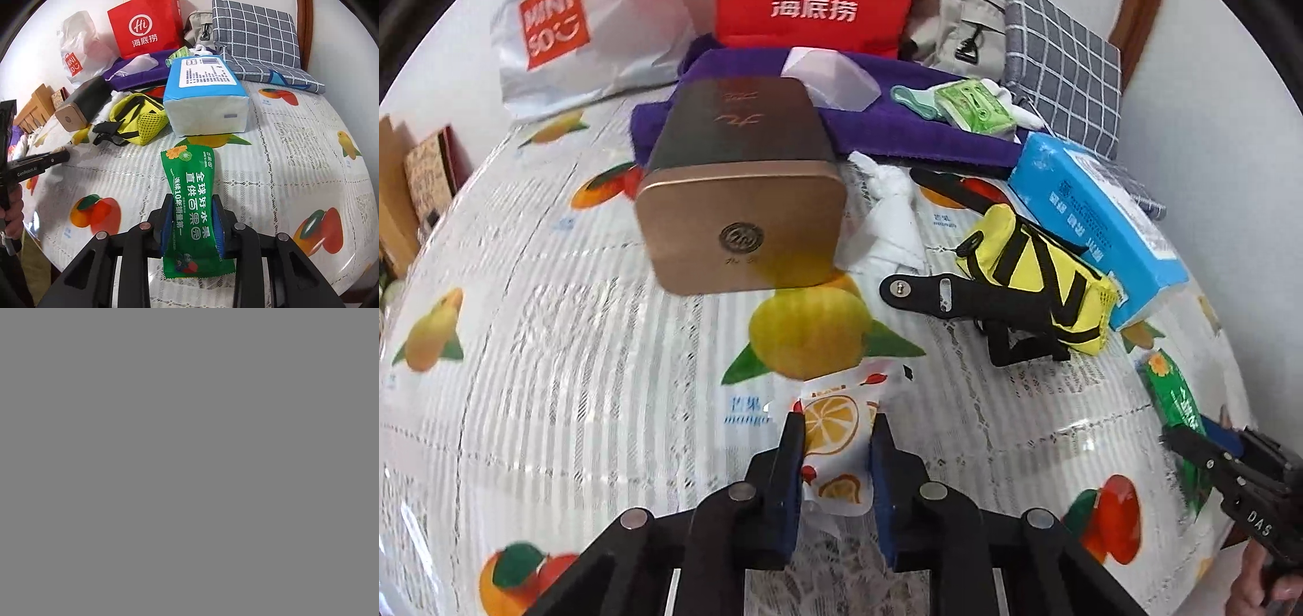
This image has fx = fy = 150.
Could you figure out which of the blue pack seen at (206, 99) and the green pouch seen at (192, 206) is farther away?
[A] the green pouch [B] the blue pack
B

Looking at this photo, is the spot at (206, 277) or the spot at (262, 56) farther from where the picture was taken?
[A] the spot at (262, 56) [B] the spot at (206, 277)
A

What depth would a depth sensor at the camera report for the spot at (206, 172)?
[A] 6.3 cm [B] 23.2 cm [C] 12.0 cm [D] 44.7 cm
C

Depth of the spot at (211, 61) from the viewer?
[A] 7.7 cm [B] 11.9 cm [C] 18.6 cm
C

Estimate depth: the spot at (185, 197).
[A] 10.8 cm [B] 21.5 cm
A

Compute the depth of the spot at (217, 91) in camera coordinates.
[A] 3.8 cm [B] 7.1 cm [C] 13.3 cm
C

